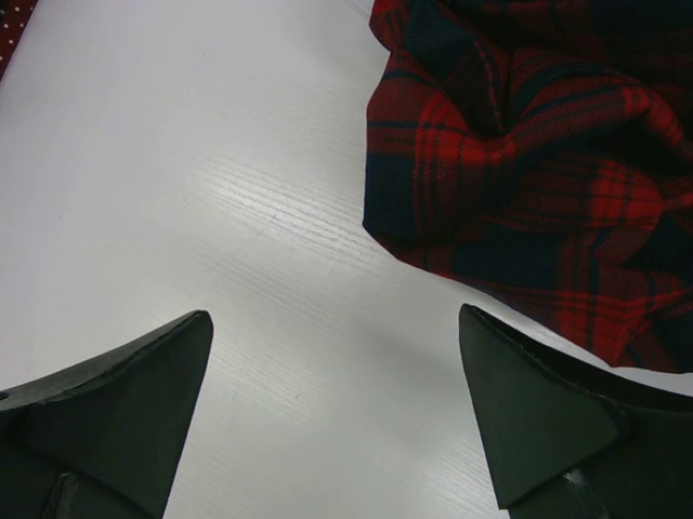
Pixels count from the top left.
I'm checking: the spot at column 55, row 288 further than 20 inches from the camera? No.
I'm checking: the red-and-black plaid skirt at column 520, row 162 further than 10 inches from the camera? No.
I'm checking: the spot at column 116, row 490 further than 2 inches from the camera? Yes.
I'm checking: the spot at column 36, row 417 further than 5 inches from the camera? No.
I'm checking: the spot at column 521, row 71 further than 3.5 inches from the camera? Yes.
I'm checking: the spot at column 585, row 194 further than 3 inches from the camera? Yes.
